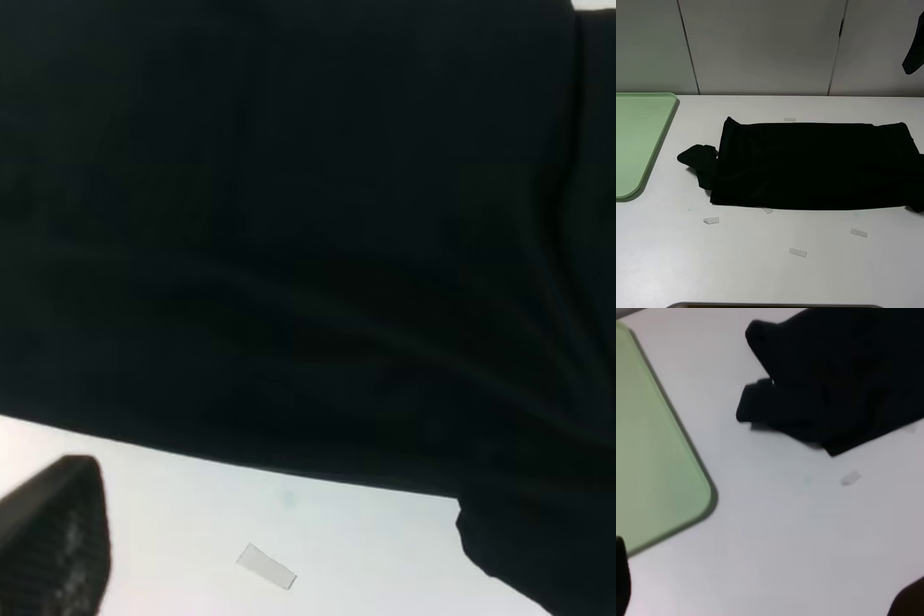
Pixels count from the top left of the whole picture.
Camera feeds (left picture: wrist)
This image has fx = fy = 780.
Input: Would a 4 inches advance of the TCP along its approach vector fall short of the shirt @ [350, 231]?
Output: yes
